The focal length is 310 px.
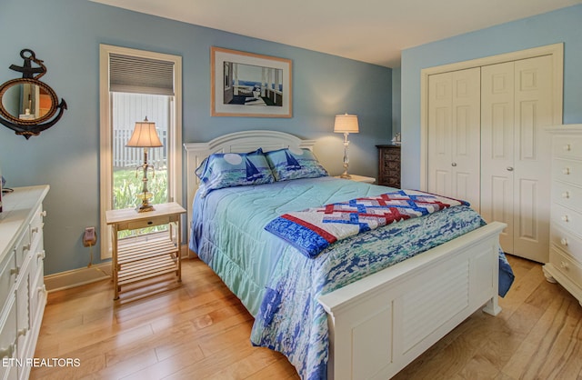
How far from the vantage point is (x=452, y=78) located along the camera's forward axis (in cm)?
352

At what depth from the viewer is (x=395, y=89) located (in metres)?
4.96

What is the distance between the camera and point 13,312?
4.06 feet

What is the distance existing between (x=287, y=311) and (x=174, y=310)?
3.60 ft

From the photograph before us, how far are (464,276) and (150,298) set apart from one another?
7.15 feet

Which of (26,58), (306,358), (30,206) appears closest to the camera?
(306,358)

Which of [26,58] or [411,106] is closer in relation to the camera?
[26,58]

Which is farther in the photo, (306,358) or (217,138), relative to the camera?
(217,138)

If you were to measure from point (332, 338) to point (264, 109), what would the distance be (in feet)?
9.34

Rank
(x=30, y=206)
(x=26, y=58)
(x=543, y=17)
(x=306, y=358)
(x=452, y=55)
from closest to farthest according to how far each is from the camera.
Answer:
(x=306, y=358) < (x=30, y=206) < (x=26, y=58) < (x=543, y=17) < (x=452, y=55)

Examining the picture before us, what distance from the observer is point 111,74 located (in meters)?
2.63

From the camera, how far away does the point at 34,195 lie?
1931 mm

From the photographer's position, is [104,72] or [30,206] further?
[104,72]

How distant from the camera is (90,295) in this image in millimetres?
2385

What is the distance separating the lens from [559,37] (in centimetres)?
272

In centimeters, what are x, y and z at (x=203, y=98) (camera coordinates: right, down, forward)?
(-90, -94, 314)

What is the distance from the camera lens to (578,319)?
79.4 inches

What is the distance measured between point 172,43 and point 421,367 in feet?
10.6

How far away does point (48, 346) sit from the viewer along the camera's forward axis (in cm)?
177

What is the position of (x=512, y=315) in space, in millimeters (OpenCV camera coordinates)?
(1510, 853, 2082)

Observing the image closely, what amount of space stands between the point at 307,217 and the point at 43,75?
92.7 inches

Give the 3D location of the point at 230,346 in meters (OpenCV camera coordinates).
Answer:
(-0.35, 0.92, 1.78)

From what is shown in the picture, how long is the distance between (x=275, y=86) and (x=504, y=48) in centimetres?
241
